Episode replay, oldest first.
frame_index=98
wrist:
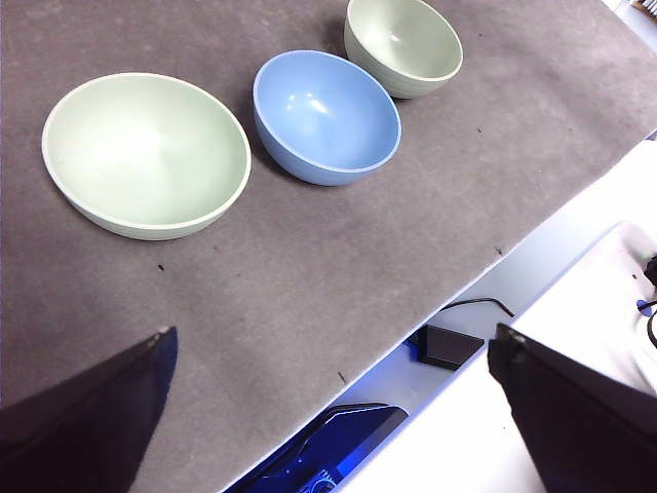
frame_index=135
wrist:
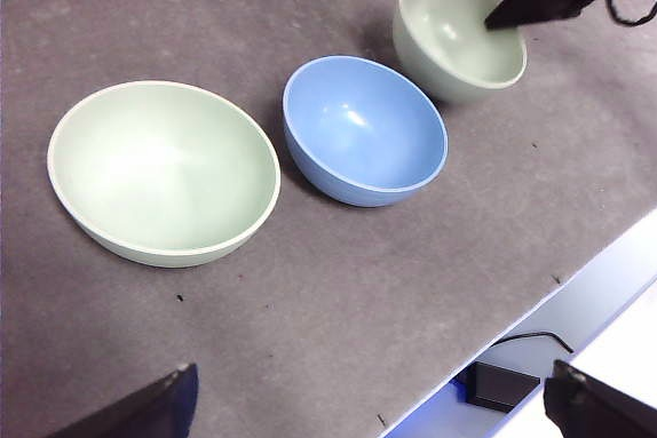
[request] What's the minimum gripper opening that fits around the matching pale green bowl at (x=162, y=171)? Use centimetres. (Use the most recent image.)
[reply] Around 13.8 cm
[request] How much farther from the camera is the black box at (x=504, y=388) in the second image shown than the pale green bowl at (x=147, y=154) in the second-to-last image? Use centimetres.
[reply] 93.7 cm
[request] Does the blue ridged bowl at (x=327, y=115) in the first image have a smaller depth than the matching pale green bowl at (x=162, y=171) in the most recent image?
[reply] No
